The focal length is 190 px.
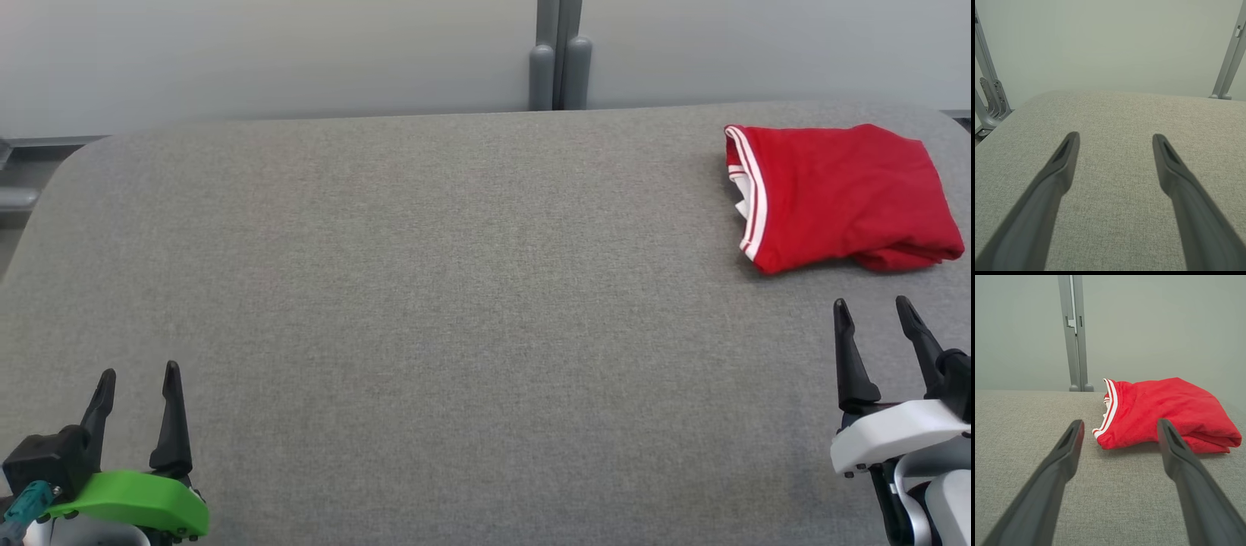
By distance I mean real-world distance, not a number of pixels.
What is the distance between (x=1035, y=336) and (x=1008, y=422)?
0.462m

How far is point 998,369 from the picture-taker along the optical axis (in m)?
0.743

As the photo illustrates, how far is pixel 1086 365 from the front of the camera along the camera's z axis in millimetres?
738

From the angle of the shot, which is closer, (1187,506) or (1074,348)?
(1187,506)

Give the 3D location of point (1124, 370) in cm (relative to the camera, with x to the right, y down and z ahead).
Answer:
(6.0, -16.1, 73.9)

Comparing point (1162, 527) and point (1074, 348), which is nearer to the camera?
point (1162, 527)

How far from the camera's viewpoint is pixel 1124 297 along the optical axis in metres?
0.609

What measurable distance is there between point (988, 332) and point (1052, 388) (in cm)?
30.0

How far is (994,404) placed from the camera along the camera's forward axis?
38.3cm

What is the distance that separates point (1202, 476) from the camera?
7.0cm

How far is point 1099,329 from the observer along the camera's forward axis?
66.6 cm

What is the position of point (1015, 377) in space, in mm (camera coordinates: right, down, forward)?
(-386, -134, 760)

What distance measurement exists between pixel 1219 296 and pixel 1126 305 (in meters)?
0.307

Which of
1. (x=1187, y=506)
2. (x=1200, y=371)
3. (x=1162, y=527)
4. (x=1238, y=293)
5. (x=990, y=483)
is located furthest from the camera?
(x=1200, y=371)

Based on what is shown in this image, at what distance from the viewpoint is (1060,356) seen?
71.3 centimetres

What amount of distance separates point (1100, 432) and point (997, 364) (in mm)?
673

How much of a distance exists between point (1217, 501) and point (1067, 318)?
70.8 centimetres

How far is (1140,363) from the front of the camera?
2.371 ft

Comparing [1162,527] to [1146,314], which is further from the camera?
[1146,314]

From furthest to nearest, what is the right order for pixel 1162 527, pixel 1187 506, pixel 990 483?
pixel 990 483
pixel 1162 527
pixel 1187 506

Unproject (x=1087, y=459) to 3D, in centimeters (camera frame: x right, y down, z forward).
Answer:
(-3.1, 6.8, 25.8)

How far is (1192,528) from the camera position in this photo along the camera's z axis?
0.062m

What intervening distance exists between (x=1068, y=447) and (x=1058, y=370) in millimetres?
709
